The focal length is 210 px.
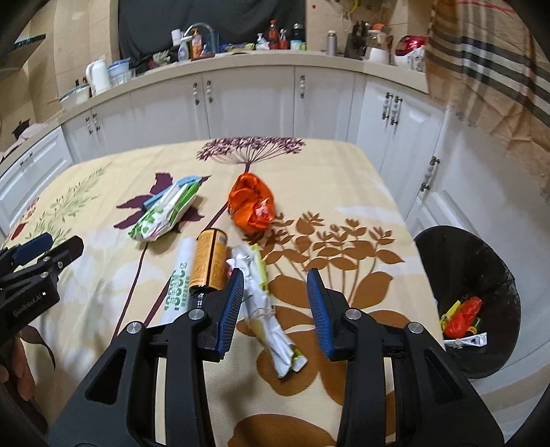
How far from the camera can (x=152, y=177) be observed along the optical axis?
271 mm

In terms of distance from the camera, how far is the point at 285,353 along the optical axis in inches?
4.00

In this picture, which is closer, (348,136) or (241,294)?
(241,294)

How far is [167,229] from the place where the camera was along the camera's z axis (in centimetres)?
17.7

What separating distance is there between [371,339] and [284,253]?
4.54 inches

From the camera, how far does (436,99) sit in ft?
1.089

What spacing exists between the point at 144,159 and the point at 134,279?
0.263 metres

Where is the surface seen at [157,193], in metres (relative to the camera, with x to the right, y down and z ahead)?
(-0.154, -0.037, 0.243)

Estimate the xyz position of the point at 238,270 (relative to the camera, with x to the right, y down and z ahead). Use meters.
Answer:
(-0.021, 0.027, 0.115)

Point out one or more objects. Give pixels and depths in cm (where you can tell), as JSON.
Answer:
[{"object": "black bin", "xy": [481, 261]}, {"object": "orange crumpled bag", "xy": [252, 205], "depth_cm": 17.7}, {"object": "amber bottle", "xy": [210, 263], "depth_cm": 14.2}]

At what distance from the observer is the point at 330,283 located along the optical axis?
5.95 inches

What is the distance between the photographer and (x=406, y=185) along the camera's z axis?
0.645m

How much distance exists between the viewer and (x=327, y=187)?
23.9cm

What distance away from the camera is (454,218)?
0.413 m

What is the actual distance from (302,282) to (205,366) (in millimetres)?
92

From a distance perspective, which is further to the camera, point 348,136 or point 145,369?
point 348,136

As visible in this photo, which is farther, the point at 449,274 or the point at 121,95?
the point at 121,95

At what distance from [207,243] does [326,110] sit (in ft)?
3.381
